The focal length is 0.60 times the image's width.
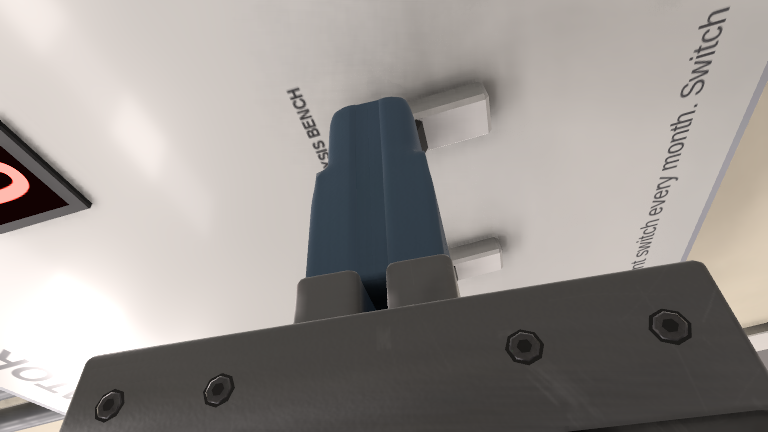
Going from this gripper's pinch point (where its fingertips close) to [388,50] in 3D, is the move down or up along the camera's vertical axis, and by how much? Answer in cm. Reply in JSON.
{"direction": "up", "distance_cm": 3.6}

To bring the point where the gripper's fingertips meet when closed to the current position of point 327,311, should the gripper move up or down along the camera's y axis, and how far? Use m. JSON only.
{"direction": "down", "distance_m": 0.033}

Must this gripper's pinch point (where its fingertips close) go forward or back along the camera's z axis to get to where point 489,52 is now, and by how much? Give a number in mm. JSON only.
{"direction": "forward", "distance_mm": 24}

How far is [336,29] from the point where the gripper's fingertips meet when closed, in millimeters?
44

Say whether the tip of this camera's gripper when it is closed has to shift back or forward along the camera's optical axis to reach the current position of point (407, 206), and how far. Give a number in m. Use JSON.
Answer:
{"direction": "back", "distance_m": 0.041}

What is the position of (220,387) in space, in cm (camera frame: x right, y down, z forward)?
(-2.3, 2.5, 6.7)

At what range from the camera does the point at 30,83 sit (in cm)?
14.0

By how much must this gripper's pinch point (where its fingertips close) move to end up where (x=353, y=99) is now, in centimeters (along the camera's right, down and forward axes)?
(-1.1, -2.3, 3.0)

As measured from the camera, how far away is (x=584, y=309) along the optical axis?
2.45 inches

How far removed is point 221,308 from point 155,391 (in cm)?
18.3

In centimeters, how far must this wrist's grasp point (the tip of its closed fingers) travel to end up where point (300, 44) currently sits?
4.6

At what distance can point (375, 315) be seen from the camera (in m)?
0.07

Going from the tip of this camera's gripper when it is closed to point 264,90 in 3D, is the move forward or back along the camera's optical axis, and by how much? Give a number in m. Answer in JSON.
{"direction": "forward", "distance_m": 0.023}

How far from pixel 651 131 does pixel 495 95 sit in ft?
0.24

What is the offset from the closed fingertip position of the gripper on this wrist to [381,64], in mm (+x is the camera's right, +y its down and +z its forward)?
(-1, -32, 22)

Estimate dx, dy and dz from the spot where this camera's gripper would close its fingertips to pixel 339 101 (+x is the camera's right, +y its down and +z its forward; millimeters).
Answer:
(-16, -22, 30)

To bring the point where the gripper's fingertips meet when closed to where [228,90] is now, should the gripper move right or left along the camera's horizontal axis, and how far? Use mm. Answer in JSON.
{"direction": "left", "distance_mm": 50}

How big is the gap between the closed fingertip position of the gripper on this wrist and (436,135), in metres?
0.04

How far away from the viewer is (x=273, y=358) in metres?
0.07

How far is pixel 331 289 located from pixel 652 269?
0.05 m
